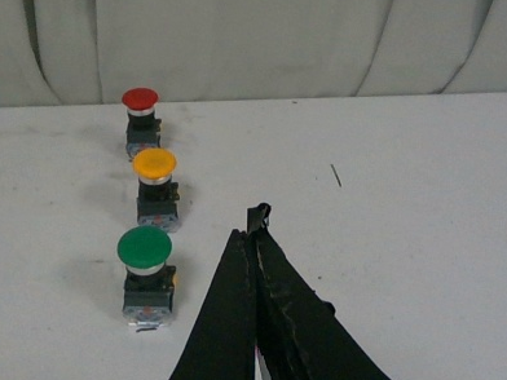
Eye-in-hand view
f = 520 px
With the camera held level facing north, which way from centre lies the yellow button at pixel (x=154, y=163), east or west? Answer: west
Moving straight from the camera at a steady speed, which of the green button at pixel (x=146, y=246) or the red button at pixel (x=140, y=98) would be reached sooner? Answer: the green button
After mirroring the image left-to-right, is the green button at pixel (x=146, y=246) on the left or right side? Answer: right
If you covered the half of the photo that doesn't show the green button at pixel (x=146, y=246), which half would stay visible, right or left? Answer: left
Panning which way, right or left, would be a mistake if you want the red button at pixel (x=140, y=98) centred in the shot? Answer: right
